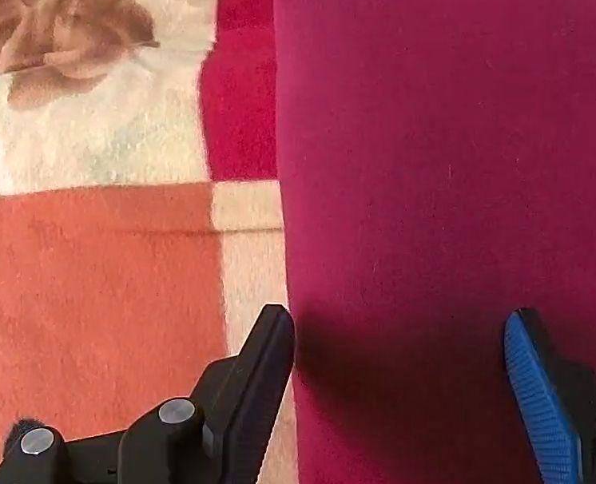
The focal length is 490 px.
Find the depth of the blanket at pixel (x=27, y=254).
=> 0.195 meters
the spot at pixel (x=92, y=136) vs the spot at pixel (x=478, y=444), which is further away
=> the spot at pixel (x=92, y=136)
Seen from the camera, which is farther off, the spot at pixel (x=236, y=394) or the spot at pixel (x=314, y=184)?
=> the spot at pixel (x=314, y=184)
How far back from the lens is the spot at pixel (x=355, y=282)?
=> 0.131 meters
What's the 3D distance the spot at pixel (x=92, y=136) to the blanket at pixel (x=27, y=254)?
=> 0.059 meters
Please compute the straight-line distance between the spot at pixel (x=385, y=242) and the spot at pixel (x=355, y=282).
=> 0.014 meters
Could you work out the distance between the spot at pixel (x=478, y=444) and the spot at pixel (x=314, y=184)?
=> 0.086 meters
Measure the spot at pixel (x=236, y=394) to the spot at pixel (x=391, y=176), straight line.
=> 0.077 meters
